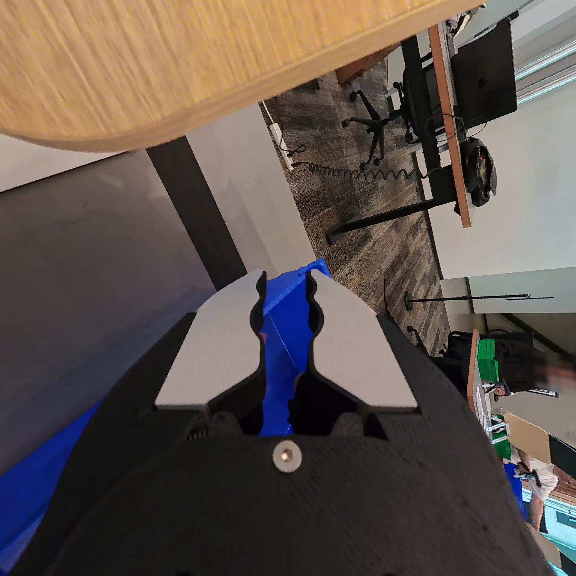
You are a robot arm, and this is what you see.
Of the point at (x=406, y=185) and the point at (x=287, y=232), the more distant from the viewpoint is the point at (x=406, y=185).
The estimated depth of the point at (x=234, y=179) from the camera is 1.0 ft.
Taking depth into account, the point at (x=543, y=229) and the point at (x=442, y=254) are 3.9 ft apart.
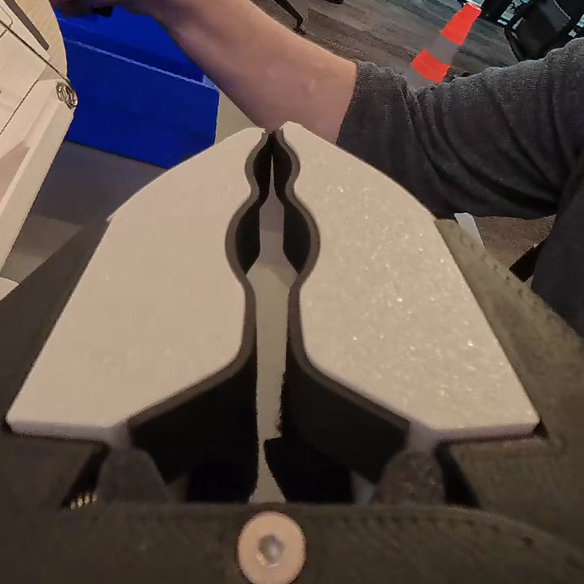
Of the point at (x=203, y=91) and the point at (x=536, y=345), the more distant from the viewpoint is the point at (x=203, y=91).
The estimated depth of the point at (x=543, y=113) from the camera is 1.4 ft.
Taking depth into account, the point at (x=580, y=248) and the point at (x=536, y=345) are 1.3 ft apart.
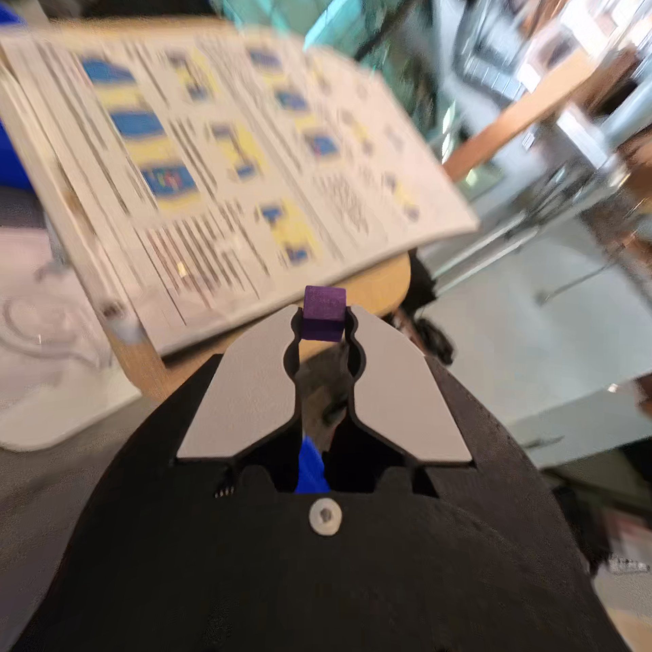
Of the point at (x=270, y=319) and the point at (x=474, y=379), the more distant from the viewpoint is the point at (x=474, y=379).
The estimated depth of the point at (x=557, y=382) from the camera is 12.2 ft.
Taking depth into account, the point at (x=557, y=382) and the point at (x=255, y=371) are 16.0 ft apart.
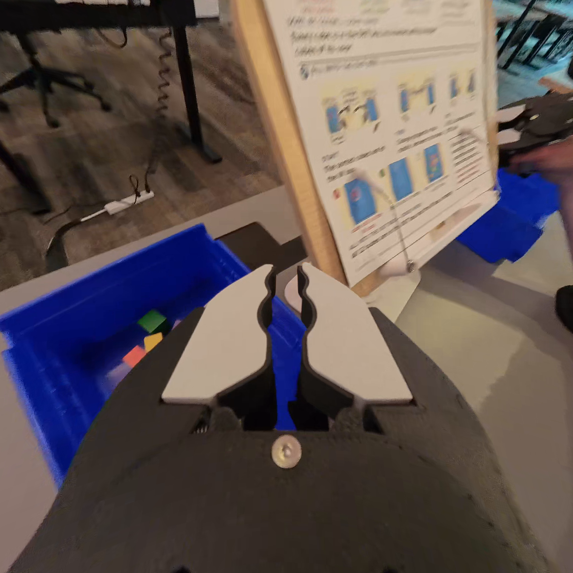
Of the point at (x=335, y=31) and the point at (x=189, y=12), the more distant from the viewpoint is the point at (x=189, y=12).
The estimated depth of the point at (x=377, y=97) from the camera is 0.6 ft.
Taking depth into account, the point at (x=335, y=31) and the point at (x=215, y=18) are 16.5 ft apart.
